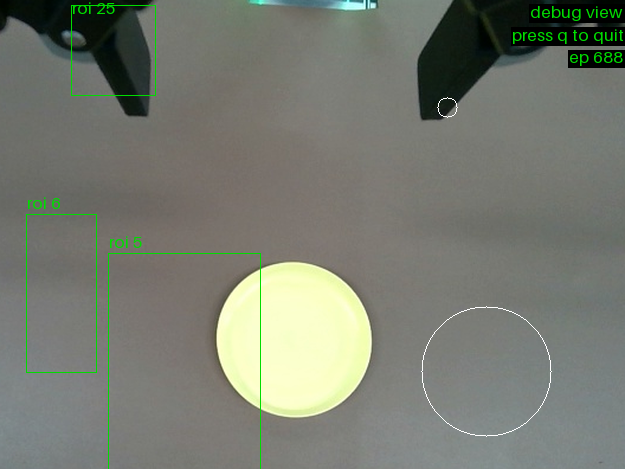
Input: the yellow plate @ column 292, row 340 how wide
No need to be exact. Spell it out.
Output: Nineteen centimetres.
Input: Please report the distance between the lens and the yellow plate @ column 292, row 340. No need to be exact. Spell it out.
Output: Fifty-six centimetres.
